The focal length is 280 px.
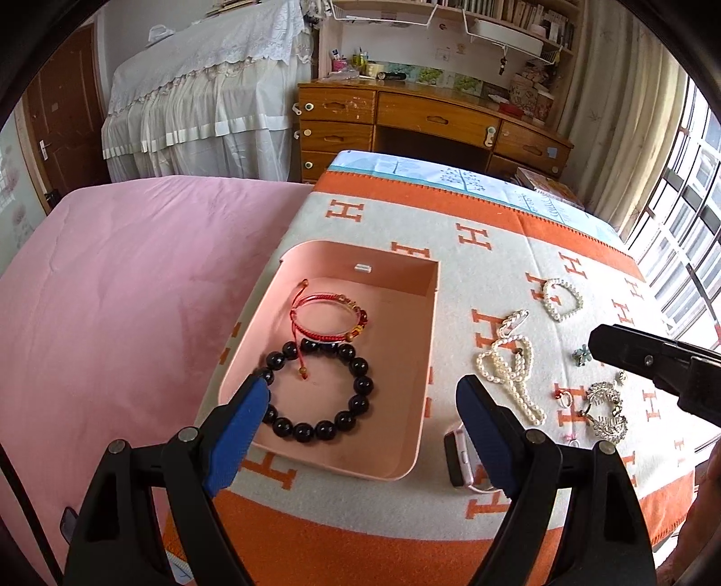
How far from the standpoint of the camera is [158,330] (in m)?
0.371

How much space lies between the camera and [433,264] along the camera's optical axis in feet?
0.770

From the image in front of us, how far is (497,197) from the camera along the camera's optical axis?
0.423m

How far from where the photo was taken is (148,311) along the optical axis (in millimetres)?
391

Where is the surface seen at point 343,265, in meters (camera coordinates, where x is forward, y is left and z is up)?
(0.259, 0.015, 0.037)

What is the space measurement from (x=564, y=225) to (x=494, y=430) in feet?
1.687

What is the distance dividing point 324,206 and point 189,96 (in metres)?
1.266

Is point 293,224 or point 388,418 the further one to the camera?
point 293,224

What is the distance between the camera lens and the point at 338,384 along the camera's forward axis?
0.689ft

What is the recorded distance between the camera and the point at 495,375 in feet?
0.723

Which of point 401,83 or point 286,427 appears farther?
point 401,83

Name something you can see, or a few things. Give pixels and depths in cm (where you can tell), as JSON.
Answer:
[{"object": "wooden desk", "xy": [429, 122], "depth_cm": 90.7}, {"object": "red cord bracelet", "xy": [322, 299]}, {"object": "pearl bracelet", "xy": [561, 299]}, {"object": "white watch", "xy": [454, 455], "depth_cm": 17.3}, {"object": "open pink box", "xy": [425, 342]}, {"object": "pearl necklace", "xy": [508, 364]}]

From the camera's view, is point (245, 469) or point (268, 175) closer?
point (245, 469)

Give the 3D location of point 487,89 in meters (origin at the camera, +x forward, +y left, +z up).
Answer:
(1.054, -0.706, 1.191)

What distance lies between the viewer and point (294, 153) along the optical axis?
47.56 inches

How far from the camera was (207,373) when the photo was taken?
1.106 feet

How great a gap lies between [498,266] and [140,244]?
72.3 centimetres

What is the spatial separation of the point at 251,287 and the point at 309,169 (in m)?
0.998
